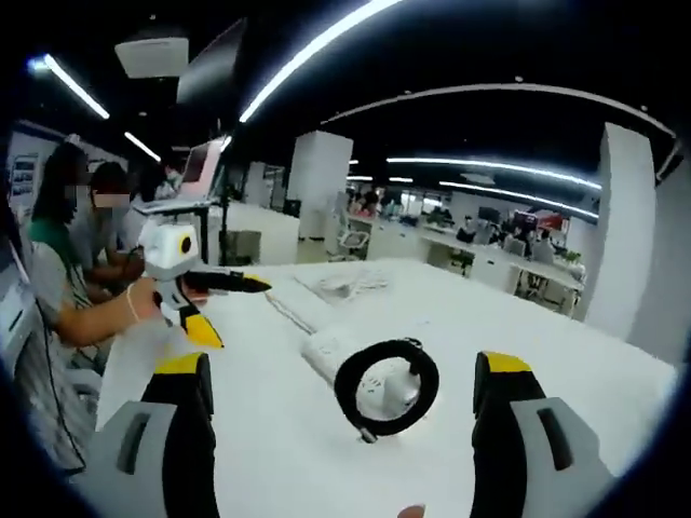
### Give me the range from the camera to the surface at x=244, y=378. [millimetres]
About 225 millimetres.

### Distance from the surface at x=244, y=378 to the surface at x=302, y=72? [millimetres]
They're about 4414 millimetres apart.

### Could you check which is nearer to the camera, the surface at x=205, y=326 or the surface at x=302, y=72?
Looks like the surface at x=205, y=326.

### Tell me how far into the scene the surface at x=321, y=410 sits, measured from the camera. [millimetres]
210 millimetres or so.

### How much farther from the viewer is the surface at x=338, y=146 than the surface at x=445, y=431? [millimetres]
3759 millimetres.

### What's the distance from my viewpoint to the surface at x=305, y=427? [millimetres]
184 millimetres or so.

